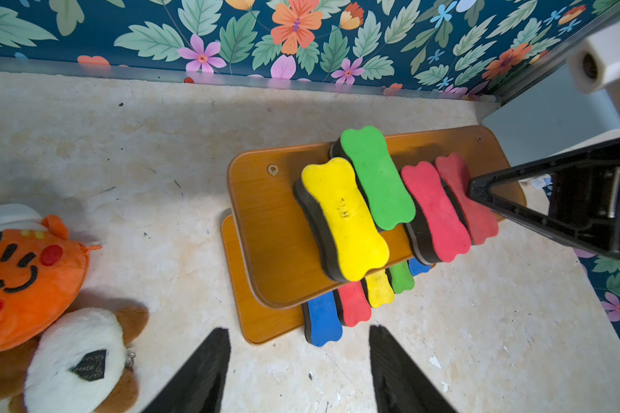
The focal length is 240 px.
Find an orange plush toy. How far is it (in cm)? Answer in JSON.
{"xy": [29, 266], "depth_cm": 17.5}
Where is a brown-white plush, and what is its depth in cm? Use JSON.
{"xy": [65, 374], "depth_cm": 17.5}
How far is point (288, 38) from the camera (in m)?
0.349
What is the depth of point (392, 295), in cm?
29.6
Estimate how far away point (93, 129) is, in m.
0.268
